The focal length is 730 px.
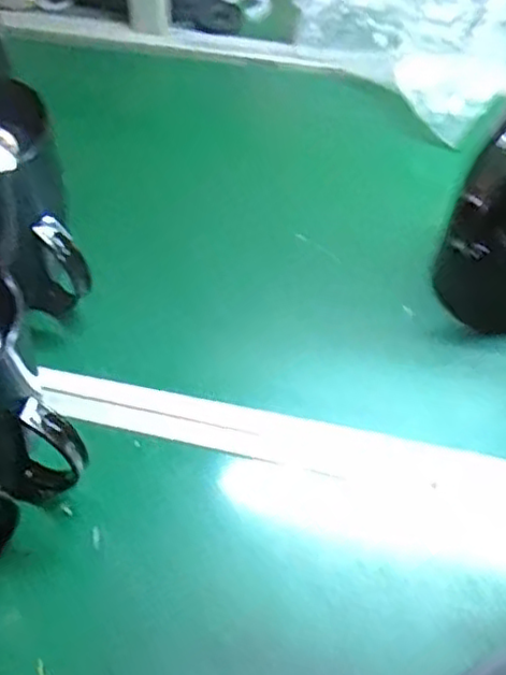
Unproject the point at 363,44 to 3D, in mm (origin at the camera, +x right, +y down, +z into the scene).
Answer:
(131, -348, 895)

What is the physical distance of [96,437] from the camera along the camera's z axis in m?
0.610

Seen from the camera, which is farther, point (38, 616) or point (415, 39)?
point (415, 39)

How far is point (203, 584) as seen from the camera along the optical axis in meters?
0.559

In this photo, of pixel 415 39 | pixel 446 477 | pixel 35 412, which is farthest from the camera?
pixel 415 39

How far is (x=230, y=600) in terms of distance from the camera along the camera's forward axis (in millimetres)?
550

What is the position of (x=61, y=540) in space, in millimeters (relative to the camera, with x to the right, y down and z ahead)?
(-146, 154, 549)

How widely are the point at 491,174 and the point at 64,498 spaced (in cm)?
41.2

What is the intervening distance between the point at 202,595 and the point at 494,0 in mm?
780

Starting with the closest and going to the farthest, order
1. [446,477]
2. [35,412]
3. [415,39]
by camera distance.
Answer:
[35,412]
[446,477]
[415,39]

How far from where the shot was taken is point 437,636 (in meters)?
0.520

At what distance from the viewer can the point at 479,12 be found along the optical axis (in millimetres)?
917

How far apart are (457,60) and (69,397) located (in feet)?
1.988

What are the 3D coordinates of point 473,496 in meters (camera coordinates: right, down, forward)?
(0.175, 0.127, 0.589)

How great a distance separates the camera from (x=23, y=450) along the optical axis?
0.564 m

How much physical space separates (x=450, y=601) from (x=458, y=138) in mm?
540

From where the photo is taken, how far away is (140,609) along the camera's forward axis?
547 mm

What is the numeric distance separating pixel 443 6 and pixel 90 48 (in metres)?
0.440

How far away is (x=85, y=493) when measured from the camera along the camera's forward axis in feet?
1.932

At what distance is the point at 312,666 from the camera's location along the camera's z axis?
1.690 feet

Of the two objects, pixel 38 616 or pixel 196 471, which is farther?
pixel 196 471

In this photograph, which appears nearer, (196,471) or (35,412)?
(35,412)

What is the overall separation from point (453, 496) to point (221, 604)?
0.202 meters
